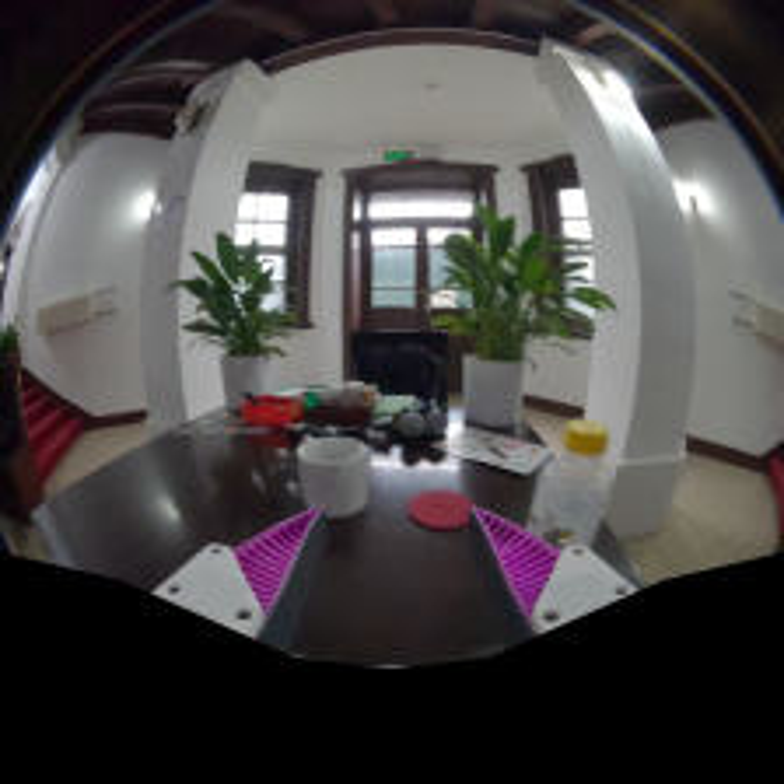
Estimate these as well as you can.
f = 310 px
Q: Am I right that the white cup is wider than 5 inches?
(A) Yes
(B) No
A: B
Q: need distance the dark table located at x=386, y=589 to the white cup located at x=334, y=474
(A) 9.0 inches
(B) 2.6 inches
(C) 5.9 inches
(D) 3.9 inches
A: C
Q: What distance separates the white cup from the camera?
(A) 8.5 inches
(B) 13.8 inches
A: B
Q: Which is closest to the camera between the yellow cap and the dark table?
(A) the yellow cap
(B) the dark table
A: A
